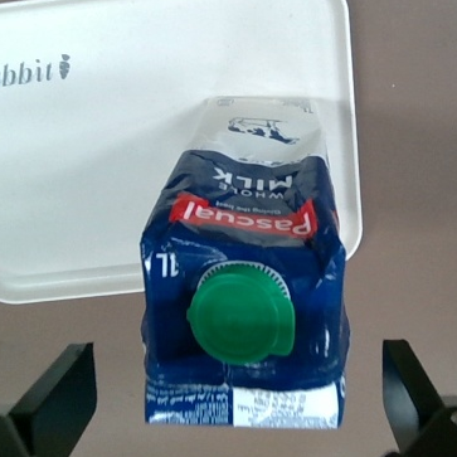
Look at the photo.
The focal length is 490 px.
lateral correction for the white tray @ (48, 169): Left.
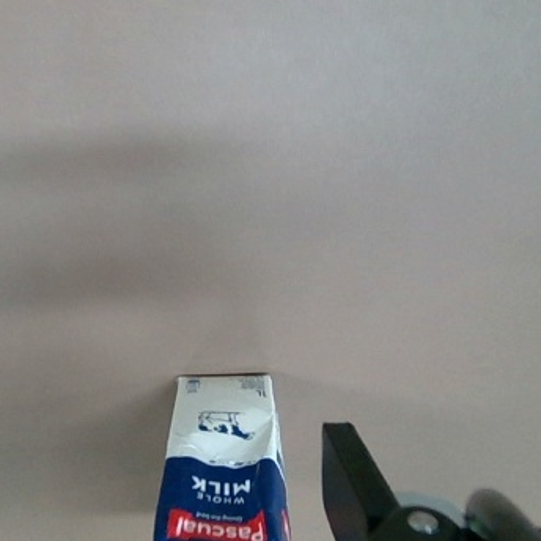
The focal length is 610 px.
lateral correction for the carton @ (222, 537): Right.
